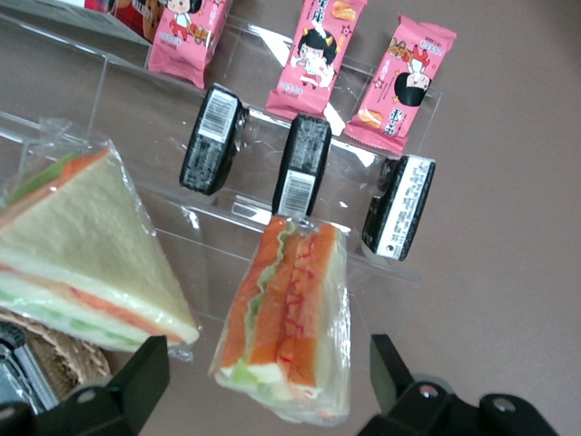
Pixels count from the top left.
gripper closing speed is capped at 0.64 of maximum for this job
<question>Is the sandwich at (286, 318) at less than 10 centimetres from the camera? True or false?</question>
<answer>false</answer>
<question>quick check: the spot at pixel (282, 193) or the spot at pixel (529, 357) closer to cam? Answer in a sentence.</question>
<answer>The spot at pixel (282, 193) is closer.</answer>
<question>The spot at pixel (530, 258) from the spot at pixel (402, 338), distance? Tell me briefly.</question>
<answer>approx 17 centimetres</answer>
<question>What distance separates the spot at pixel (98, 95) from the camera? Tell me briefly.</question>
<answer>37 centimetres from the camera.</answer>
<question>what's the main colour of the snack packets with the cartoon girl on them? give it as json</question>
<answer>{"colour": "pink"}</answer>
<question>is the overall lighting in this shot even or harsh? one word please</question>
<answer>even</answer>
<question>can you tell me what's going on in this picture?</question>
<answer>a gripper's black fingers are near two wrapped sandwiches, with pink cartoon snack packets and black packaged items on a clear tiered stand.</answer>
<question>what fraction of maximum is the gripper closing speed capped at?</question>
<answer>0.64 of maximum</answer>
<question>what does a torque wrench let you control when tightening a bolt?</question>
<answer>how much torque is applied</answer>
